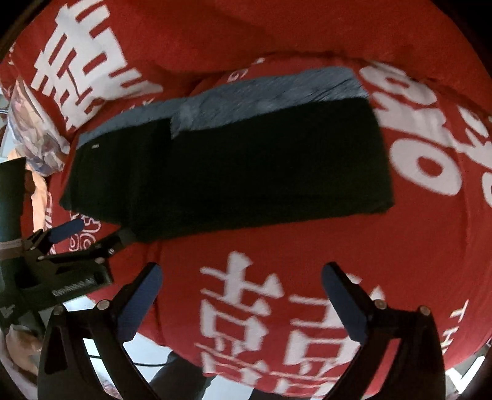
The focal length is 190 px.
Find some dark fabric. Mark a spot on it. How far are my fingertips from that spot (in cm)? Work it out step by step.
Where the fingertips would meet: pixel (243, 261), depth ≈ 12.9 cm
Dark fabric: pixel (313, 160), depth ≈ 15.8 cm
Forward = object depth − fingertip depth = 15.8 − 12.9 = 2.9 cm
Right of the fingertips ≈ 6.3 cm
Down from the fingertips ≈ -8.0 cm
Distance = √(forward² + right² + down²) = √(2.9² + 6.3² + (-8.0)²) = 10.6 cm
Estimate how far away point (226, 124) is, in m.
0.19
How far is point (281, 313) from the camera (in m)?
0.17
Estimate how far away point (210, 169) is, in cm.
19.7
